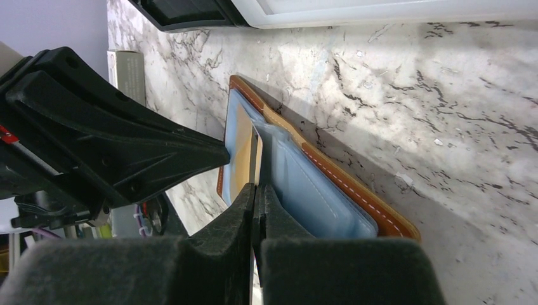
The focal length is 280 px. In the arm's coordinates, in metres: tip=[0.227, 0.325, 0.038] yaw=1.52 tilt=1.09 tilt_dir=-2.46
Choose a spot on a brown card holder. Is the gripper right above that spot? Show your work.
Brown card holder: pixel (394, 225)
Going straight down, the gripper lands at: (293, 180)
Offset right in the picture: about 0.070 m
Offset up in the picture: about -0.001 m
Picture right, in the arm's axes = (cos(yaw), sin(yaw)) = (cos(1.52), sin(1.52)) = (0.051, 0.999)
Picture up, in the arm's axes = (-sin(yaw), cos(yaw)) = (-0.999, 0.051)
Move = offset right * picture right + offset up * picture up = 0.070 * (0.051, 0.999) + (-0.001) * (-0.999, 0.051) = (0.005, 0.070) m
Goal = tip + move = (0.227, 0.325) + (0.005, 0.070) = (0.232, 0.395) m
Distance to move = sqrt(0.005^2 + 0.070^2) = 0.070 m
Lined up (within 0.02 m)? 0.070 >= 0.02, so no
